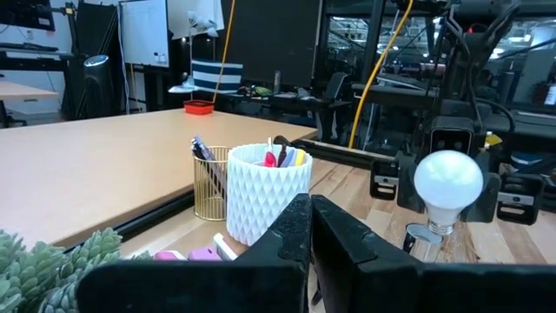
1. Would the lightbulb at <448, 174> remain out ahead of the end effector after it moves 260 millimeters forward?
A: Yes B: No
B
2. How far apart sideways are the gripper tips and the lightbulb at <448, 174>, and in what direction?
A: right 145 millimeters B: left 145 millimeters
A
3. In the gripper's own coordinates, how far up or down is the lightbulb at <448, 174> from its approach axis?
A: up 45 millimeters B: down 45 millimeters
B
